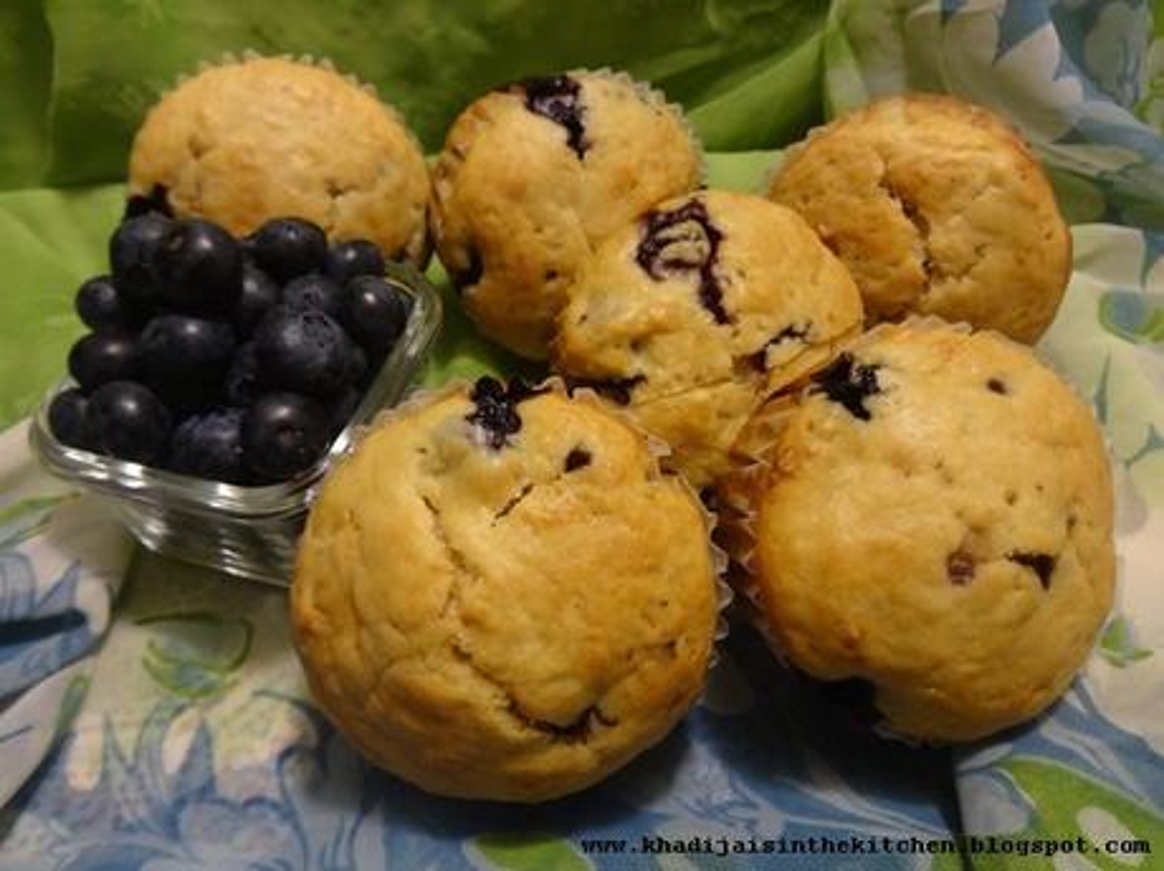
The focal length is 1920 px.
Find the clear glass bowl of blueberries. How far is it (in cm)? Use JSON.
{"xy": [229, 381], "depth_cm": 37.6}
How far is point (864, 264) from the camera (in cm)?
39.8
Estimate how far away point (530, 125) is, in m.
0.40
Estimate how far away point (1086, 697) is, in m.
0.35
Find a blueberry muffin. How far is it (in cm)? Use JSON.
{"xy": [504, 593], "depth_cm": 32.3}
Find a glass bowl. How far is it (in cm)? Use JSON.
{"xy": [236, 507], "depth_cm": 36.4}
